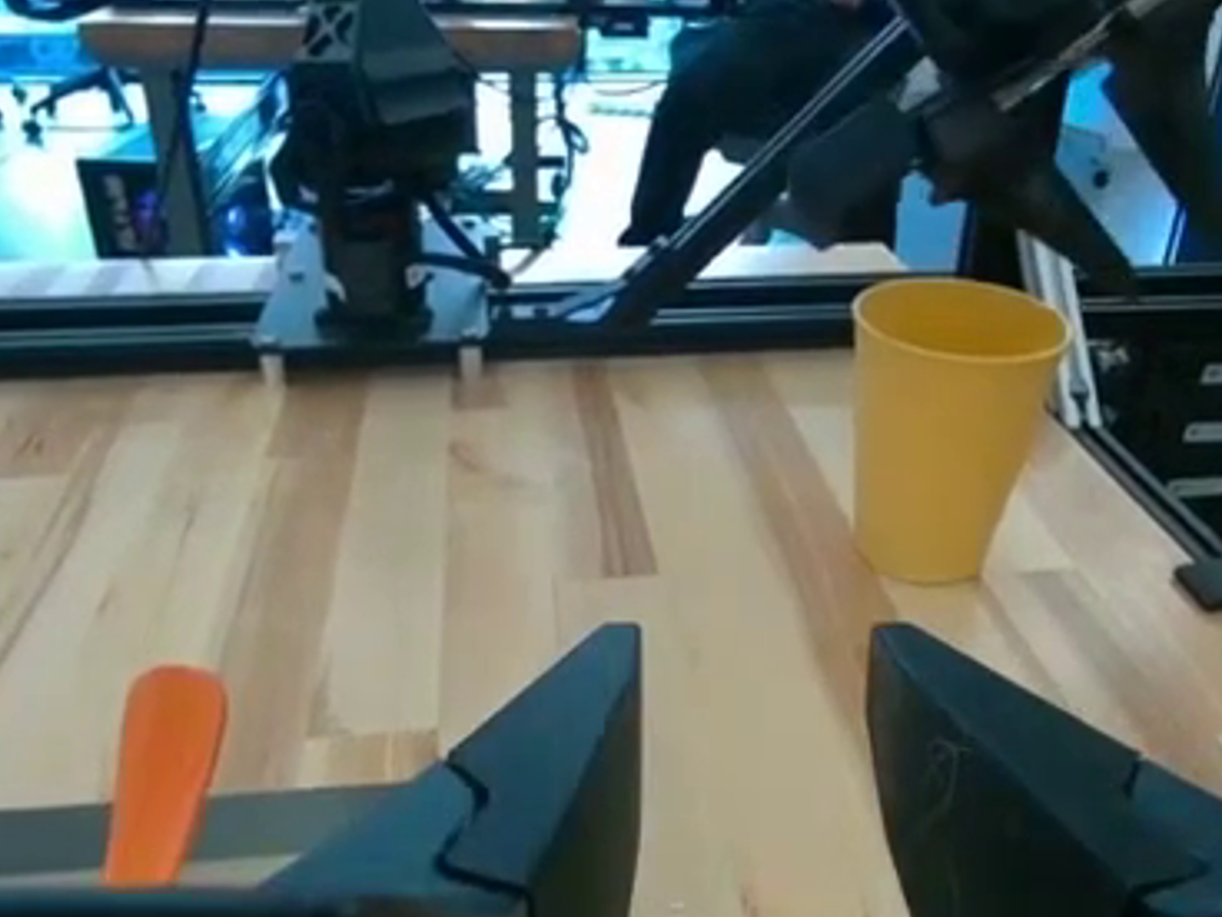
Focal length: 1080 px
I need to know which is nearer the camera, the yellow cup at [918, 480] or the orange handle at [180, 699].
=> the orange handle
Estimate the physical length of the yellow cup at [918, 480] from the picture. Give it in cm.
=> 12.1 centimetres
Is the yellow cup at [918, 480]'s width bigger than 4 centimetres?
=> yep
